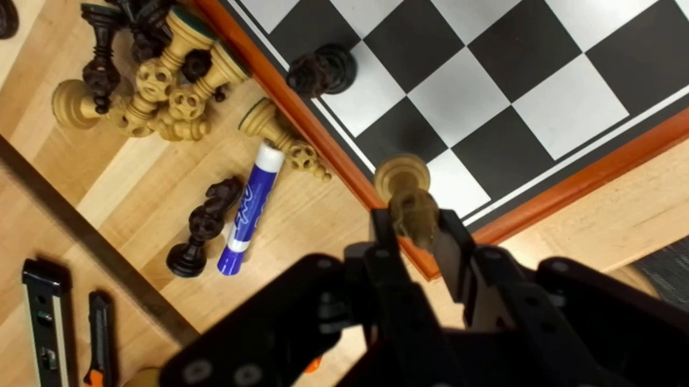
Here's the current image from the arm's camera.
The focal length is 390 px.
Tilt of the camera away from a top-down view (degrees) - 26 deg
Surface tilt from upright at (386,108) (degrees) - 89 deg
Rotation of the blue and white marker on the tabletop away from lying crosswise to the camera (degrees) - 65 deg
